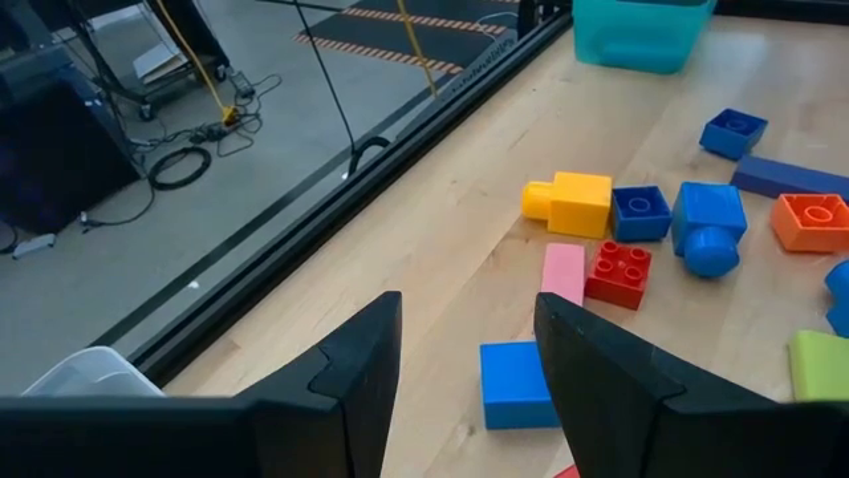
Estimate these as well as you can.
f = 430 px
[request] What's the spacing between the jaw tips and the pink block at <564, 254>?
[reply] 17.8 cm
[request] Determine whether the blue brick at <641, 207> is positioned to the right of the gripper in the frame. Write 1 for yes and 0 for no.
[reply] 1
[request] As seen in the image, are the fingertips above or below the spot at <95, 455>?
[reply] above
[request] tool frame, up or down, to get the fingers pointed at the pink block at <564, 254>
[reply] down
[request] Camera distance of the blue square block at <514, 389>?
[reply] 19.7 cm
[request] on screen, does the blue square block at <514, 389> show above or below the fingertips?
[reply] below
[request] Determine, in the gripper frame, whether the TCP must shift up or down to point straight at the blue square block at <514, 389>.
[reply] down
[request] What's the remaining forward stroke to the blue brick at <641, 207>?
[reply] 18.1 cm
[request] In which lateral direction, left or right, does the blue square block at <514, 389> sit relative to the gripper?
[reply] right
